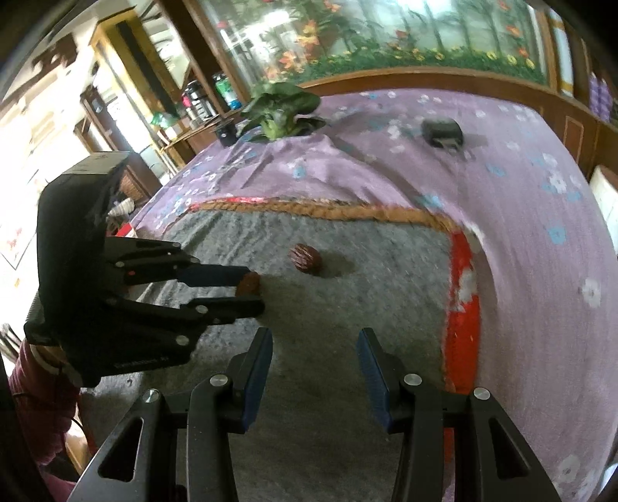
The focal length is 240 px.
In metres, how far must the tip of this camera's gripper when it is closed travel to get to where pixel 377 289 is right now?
0.05

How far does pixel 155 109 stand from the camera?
1431 millimetres

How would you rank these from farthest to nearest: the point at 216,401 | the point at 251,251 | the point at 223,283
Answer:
the point at 251,251 > the point at 223,283 > the point at 216,401

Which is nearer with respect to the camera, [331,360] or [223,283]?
[331,360]

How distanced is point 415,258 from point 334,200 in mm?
100

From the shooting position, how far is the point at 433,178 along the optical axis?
0.662 feet

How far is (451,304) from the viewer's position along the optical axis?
0.12 m

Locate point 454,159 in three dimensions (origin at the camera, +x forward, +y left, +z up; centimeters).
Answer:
(21.0, -16.0, 13.0)

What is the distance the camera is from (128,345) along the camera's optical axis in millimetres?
95

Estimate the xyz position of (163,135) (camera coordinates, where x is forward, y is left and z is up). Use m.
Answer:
(1.556, 1.332, 1.250)

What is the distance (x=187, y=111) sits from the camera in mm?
1523

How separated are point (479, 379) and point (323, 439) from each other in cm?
9.1

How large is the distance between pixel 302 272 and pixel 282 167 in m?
0.20

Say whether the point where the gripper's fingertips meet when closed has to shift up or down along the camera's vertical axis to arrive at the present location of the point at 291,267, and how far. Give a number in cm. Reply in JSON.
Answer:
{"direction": "up", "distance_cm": 4.2}

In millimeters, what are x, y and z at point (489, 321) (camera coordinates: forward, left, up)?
(111, -105, -27)

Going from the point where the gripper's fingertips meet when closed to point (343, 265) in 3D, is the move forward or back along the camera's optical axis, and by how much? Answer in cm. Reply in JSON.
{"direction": "forward", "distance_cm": 4.3}

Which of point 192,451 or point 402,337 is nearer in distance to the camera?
point 192,451

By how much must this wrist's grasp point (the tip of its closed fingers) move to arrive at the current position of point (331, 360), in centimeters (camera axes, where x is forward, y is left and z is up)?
(0.6, -1.1, -1.4)

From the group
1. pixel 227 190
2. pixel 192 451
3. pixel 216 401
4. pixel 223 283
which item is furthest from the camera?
pixel 227 190

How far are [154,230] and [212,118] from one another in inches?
59.75

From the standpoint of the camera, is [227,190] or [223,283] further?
[227,190]

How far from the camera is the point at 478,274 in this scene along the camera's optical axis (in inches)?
5.00

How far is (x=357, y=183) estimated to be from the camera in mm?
223

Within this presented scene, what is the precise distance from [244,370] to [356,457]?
77mm

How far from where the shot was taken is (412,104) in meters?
0.35

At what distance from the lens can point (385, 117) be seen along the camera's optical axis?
32.9 centimetres
